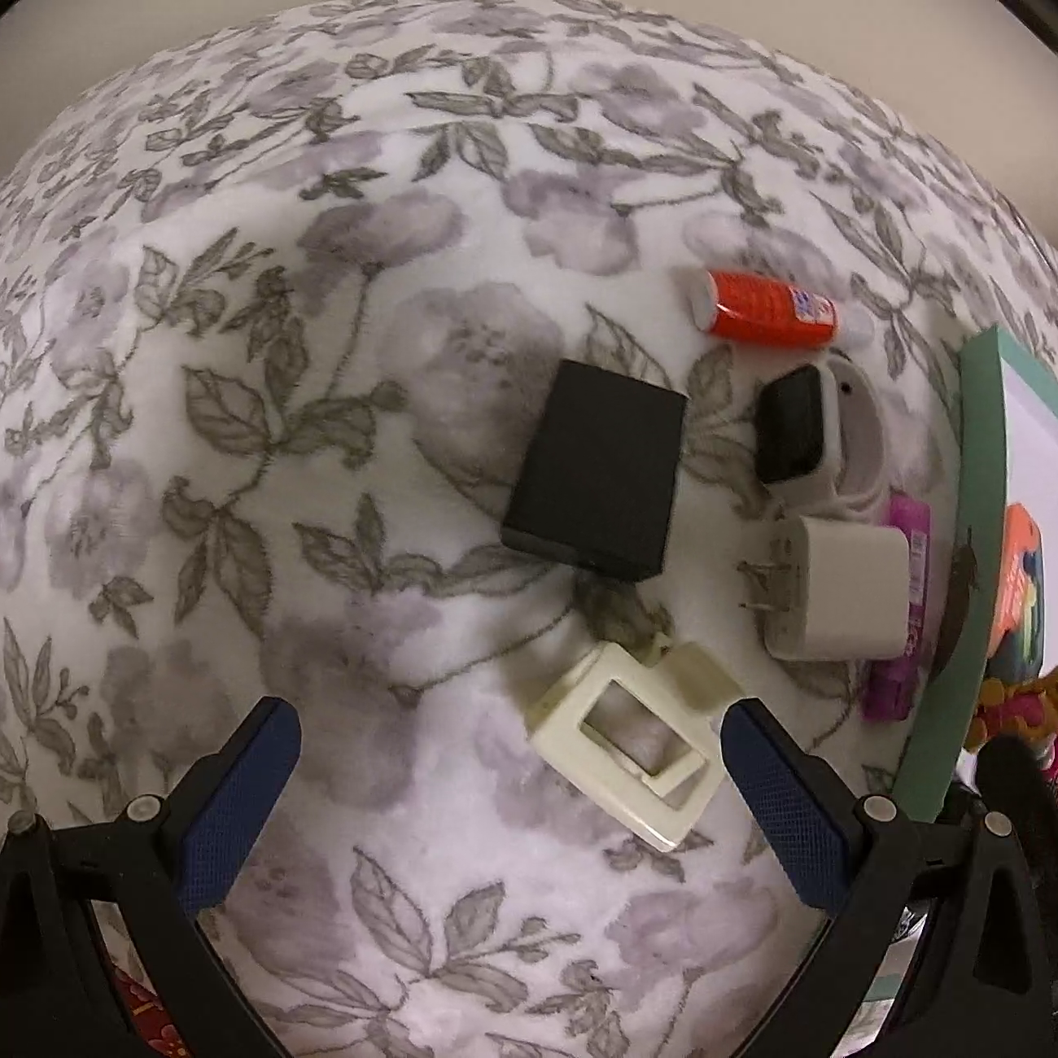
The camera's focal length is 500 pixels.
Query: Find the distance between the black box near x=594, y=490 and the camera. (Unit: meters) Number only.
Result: 0.120
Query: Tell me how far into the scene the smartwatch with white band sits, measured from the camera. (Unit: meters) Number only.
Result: 0.118
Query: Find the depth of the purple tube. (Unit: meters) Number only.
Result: 0.130
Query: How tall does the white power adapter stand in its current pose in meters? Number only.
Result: 0.026
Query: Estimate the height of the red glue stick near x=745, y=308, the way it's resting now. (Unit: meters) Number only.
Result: 0.019
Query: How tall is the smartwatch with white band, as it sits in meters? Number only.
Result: 0.031
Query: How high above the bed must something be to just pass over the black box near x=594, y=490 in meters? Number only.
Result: 0.028
